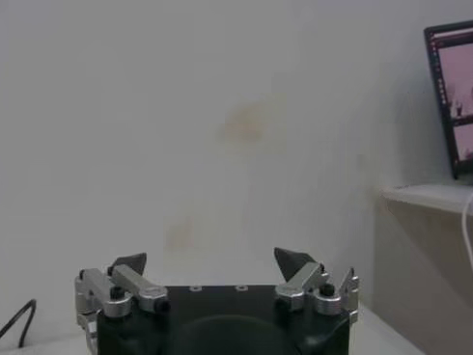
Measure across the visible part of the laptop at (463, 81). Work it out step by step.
Physical span ≈ 26.1 cm
Edge pixels: (463, 21), (463, 174)
Span in the image = 174 − 21 = 153 px
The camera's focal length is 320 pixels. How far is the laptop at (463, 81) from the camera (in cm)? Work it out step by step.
Distance from the camera = focal length × physical span / span in the image = 320 × 26.1 / 153 = 54.6 cm
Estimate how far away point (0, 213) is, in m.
0.573
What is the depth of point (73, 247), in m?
0.576
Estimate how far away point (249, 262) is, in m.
0.610
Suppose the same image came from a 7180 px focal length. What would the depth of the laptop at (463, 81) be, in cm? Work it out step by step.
Distance from the camera = focal length × physical span / span in the image = 7180 × 26.1 / 153 = 1224.8 cm
